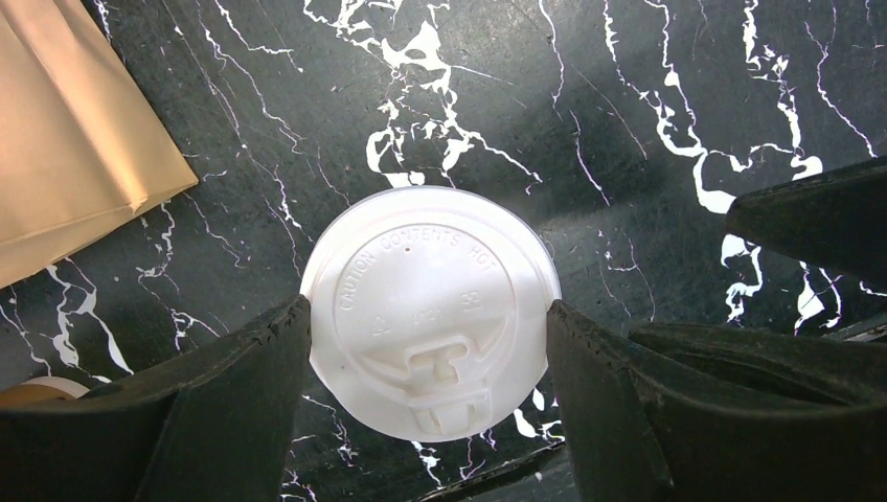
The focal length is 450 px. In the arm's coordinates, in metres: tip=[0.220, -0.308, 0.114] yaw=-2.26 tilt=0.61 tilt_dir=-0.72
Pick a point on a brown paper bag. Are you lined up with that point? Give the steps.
Brown paper bag: pixel (93, 166)
Where the gripper would land, going straight down: (428, 309)
Error right in the picture ≈ -0.125 m
Error up in the picture ≈ 0.045 m
Picture right, in the arm's axes = (cos(yaw), sin(yaw)) = (cos(-2.26), sin(-2.26)) = (-0.636, -0.772)
Picture up, in the arm's axes = (-sin(yaw), cos(yaw)) = (0.772, -0.636)
Move = error right * picture right + error up * picture up = -0.125 * (-0.636, -0.772) + 0.045 * (0.772, -0.636) = (0.114, 0.068) m
Goal = tip + move = (0.220, -0.308) + (0.114, 0.068) = (0.334, -0.240) m
Length of the move = sqrt(0.114^2 + 0.068^2) = 0.133 m
Lined up (within 0.02 m)? 0.133 >= 0.02, so no
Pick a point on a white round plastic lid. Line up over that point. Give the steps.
White round plastic lid: pixel (432, 288)
Where the gripper would land, going straight down: (428, 309)
Error right in the picture ≈ 0.002 m
Error up in the picture ≈ 0.009 m
Picture right, in the arm's axes = (cos(yaw), sin(yaw)) = (cos(-2.26), sin(-2.26)) = (-0.636, -0.772)
Picture up, in the arm's axes = (-sin(yaw), cos(yaw)) = (0.772, -0.636)
Move = error right * picture right + error up * picture up = 0.002 * (-0.636, -0.772) + 0.009 * (0.772, -0.636) = (0.006, -0.007) m
Goal = tip + move = (0.220, -0.308) + (0.006, -0.007) = (0.226, -0.315) m
Length of the move = sqrt(0.006^2 + (-0.007)^2) = 0.009 m
Lined up before the move (within 0.02 m)? 0.009 < 0.02, so yes
